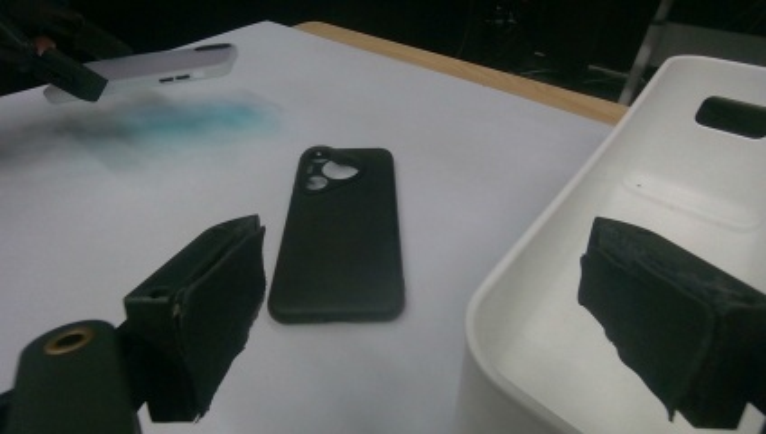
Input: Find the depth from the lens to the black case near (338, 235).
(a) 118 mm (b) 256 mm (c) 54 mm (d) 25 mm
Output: b
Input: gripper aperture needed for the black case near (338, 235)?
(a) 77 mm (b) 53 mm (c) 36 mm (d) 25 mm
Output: a
